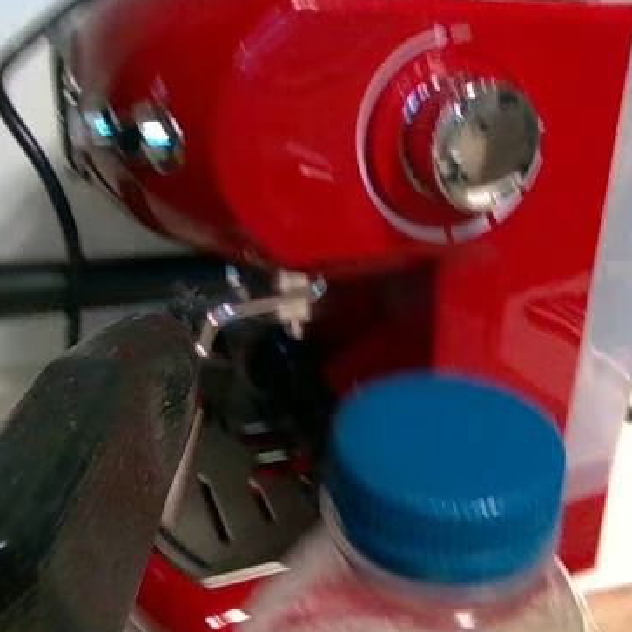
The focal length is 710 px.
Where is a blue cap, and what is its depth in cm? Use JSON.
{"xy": [443, 457], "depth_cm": 8.6}
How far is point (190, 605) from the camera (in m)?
0.288
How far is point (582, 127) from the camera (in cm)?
25.3
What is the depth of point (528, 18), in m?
0.233
